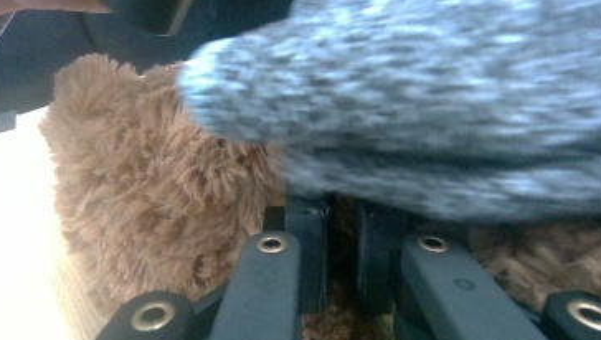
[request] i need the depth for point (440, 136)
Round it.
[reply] 7 centimetres, roughly.
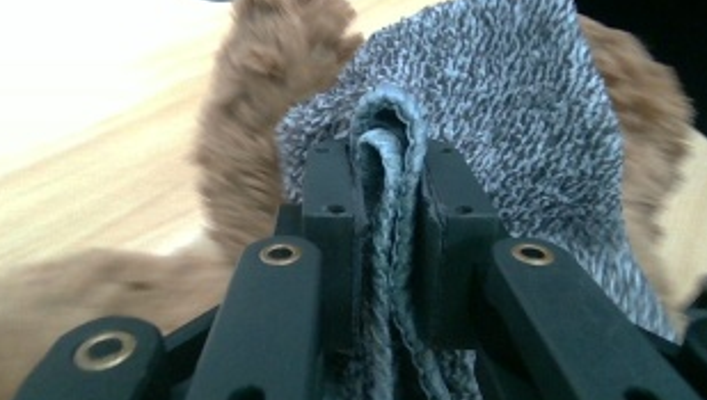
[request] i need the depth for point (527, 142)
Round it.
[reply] 12 centimetres, roughly.
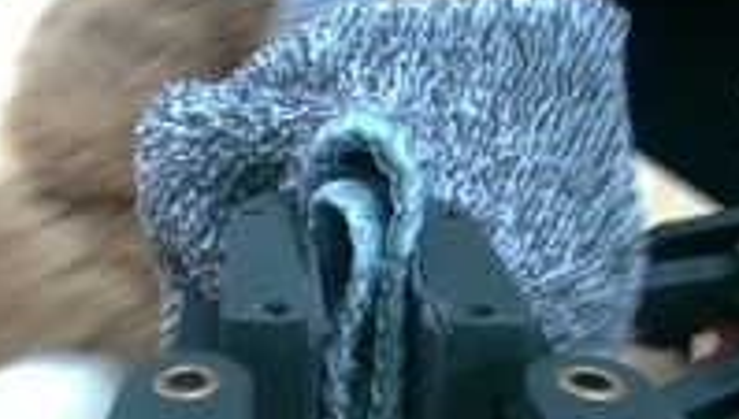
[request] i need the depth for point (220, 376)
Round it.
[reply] 7 centimetres, roughly.
